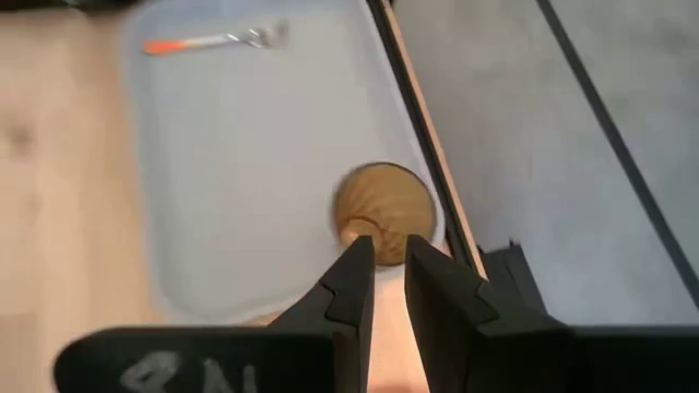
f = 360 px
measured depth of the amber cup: 12.9 inches
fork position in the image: (218, 40)
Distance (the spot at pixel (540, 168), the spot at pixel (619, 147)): 15.9 inches
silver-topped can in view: 0
